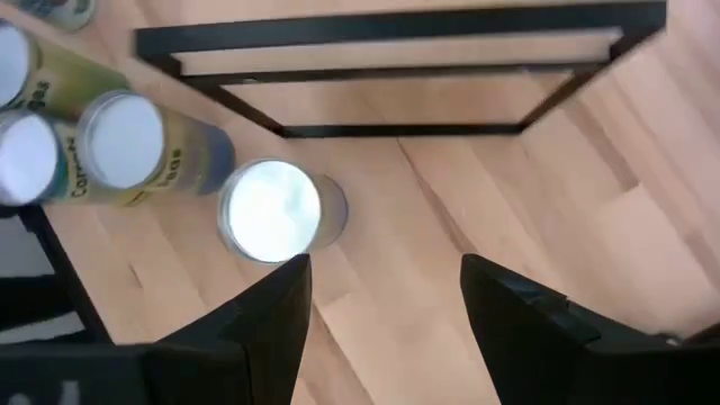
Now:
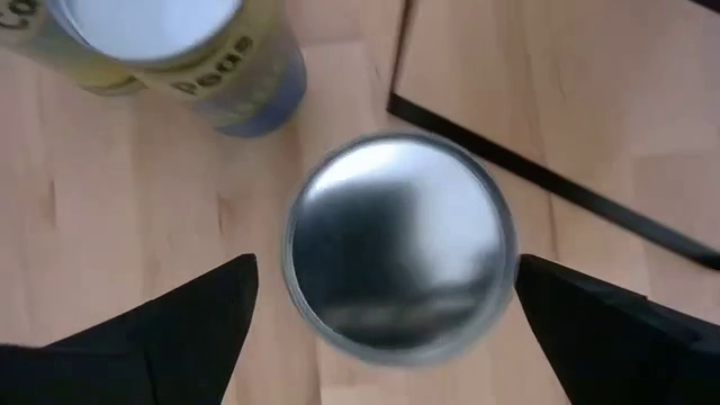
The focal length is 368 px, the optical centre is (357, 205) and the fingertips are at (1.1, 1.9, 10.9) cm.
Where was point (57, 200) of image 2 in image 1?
[138, 274]
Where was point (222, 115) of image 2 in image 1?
[192, 186]
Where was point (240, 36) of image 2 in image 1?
[172, 151]
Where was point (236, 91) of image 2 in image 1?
[188, 173]
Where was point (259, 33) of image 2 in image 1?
[182, 142]
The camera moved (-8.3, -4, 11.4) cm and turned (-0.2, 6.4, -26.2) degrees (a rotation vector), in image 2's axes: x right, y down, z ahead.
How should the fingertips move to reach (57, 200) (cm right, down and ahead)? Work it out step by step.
Same point in image 1: (138, 274)
Lens distortion: small
With the camera's turn undone = (138, 274) rotated by (0.2, -6.4, 26.2) degrees = (71, 156)
Parallax in y = 156 - 200 = -44 px
Pixels from centre = 156 - 205 = -49 px
Depth = (focal length * move down - pixels from centre * move ahead) / parallax = (368 * (-4) - (-49) * 11.4) / (-44) = (-1472 - (-558.6)) / (-44) = -913.4 / (-44) = 20.8 cm
Right of the camera ~ -17.2 cm
Down from the camera ~ -0.3 cm
From the fingertips = (right, down, depth) - fingertips = (-17.2, -0.3, 20.8) - (1.1, 1.9, 10.9) = (-18.3, -2.2, 9.9) cm
Would closing now pinch that exact spot? no
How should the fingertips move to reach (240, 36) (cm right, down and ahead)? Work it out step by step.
Same point in image 1: (172, 151)
Lens distortion: small
With the camera's turn undone = (172, 151) rotated by (0.2, -6.4, 26.2) degrees = (166, 56)
Parallax in x = 166 - 240 = -74 px
Pixels from centre = 166 - 357 = -191 px
Depth = (focal length * move right - pixels from centre * move ahead) / parallax = (368 * (-8.3) - (-191) * 11.4) / (-74) = (-3054.4 - (-2177.4)) / (-74) = -877 / (-74) = 11.9 cm
Right of the camera = (x - centre x) * depth / focal length = (240 - 357) * 11.9 / 368 = -3.8 cm
Down from the camera = (y - centre y) * depth / focal length = (36 - 205) * 11.9 / 368 = -5.5 cm
From the fingertips = (right, down, depth) - fingertips = (-3.8, -5.5, 11.9) - (1.1, 1.9, 10.9) = (-4.9, -7.4, 1.0) cm
Would closing now pinch that exact spot? no
